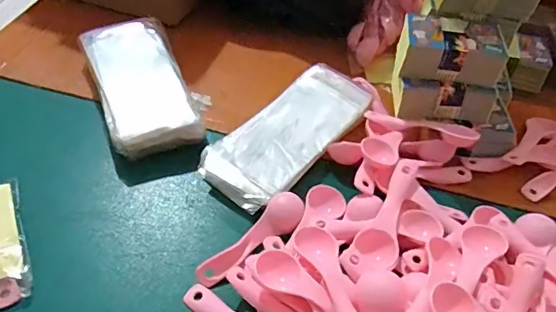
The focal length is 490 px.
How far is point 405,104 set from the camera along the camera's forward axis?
0.488 meters

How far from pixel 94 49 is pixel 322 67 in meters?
0.250

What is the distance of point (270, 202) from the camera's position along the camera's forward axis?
0.432 meters

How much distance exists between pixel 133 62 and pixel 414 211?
12.60 inches

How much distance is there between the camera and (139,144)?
451 millimetres

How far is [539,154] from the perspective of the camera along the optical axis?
0.505 m

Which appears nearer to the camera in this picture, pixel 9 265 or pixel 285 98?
pixel 9 265

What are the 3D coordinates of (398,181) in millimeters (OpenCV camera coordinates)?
(109, 23, 437)

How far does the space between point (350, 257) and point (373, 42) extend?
31.1cm

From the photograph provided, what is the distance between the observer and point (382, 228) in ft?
1.329

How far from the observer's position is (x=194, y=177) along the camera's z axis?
47.1 centimetres

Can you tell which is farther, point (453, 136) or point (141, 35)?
point (141, 35)

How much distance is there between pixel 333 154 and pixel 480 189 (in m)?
0.149

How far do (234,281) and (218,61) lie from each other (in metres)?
0.300

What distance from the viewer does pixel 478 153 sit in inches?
19.77

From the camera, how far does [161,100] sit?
47.9 cm

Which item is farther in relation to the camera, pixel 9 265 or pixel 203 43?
pixel 203 43

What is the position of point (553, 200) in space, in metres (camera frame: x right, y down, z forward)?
(0.275, 0.044, 0.485)

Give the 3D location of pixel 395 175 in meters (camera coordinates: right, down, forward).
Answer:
(0.106, 0.018, 0.440)

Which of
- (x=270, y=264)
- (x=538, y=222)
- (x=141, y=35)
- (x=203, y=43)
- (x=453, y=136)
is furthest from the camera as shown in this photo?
(x=203, y=43)

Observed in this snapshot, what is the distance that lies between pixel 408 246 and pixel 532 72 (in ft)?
1.008

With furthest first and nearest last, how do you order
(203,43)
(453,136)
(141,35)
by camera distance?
(203,43) → (141,35) → (453,136)

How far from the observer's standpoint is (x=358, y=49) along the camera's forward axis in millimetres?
595
